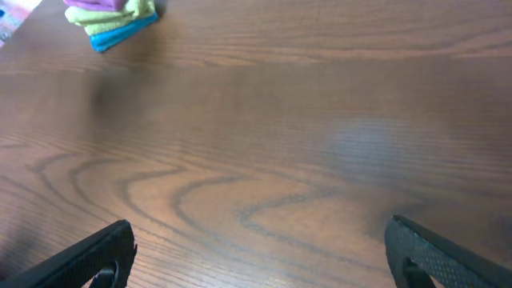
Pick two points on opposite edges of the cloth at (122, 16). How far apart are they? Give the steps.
Actual span ≈ 16.1 cm
Endpoints: (70, 22), (153, 13)
Span in the image = √((153 - 70)² + (22 - 13)²) = 83 px
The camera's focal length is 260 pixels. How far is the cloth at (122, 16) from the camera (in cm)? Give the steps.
Depth = focal length · actual span / span in the image = 260 · 16.1 / 83 = 50.4 cm
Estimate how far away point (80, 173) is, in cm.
40.9
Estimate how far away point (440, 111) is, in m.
0.276
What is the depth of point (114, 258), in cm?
8.6
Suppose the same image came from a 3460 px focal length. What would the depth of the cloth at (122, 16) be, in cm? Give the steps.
Depth = focal length · actual span / span in the image = 3460 · 16.1 / 83 = 671.2 cm
